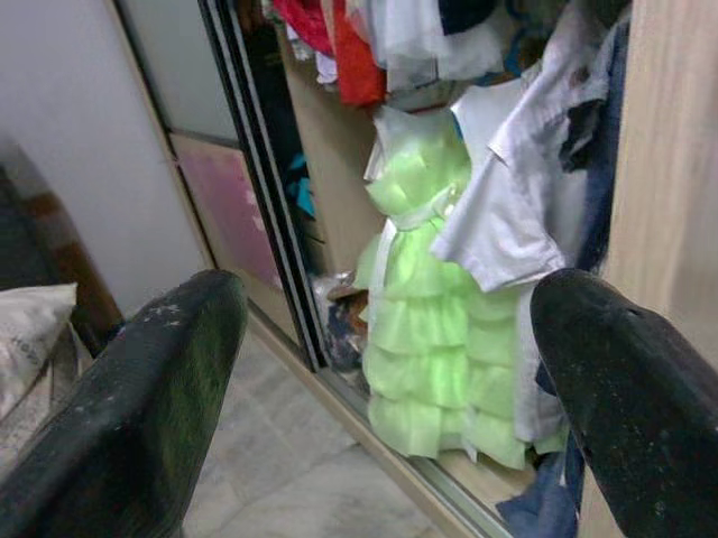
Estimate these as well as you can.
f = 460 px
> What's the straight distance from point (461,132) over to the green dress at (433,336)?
Approximately 333 millimeters.
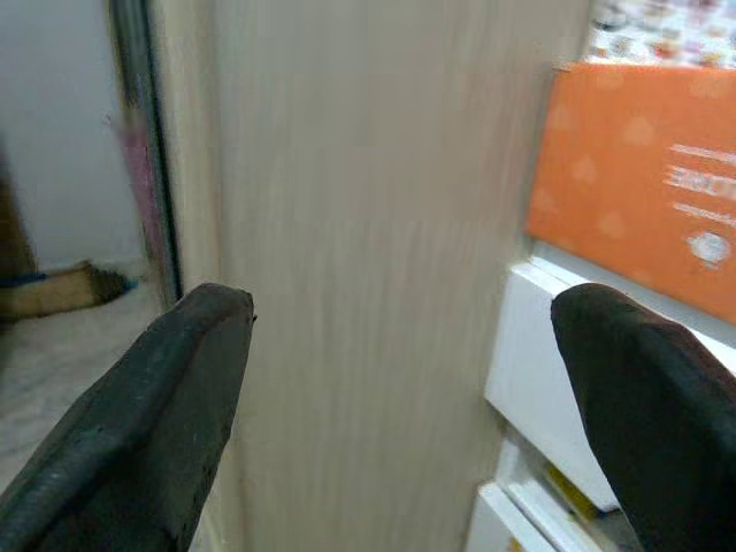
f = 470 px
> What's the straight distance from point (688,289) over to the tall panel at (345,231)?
Approximately 224 millimeters.
